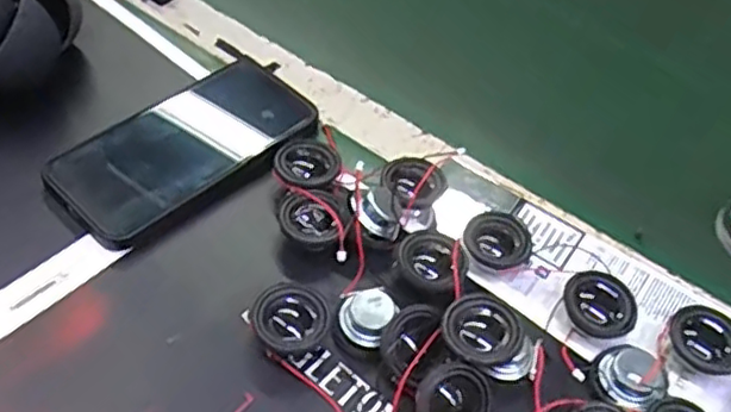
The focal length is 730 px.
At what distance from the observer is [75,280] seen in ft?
1.18

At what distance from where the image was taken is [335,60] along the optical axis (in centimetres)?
92.1

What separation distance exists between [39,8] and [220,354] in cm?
22.8

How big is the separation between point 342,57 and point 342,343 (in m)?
0.63

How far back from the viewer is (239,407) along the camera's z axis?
12.79 inches

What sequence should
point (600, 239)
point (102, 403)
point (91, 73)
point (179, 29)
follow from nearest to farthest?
point (102, 403), point (600, 239), point (91, 73), point (179, 29)

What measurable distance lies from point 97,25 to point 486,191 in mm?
262

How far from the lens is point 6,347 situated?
334 mm

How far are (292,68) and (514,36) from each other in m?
0.55

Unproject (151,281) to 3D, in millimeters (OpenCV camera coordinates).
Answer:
(-107, 38, 362)

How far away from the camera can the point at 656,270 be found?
0.40 m

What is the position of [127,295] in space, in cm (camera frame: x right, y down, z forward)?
(-11.7, 4.4, 35.7)

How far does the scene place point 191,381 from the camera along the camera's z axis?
1.080 feet

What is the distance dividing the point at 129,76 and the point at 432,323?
265 mm

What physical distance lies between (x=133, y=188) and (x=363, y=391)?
6.32 inches

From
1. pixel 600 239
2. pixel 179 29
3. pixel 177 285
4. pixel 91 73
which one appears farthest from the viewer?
pixel 179 29

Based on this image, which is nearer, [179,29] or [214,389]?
[214,389]

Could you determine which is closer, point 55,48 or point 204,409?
point 204,409

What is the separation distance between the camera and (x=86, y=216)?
0.38m

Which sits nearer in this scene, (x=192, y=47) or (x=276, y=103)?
(x=276, y=103)

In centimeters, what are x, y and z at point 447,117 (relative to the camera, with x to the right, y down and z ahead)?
(11.1, -12.1, 98.6)

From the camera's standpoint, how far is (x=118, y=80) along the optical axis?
46.5 cm

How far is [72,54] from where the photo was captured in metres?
0.45
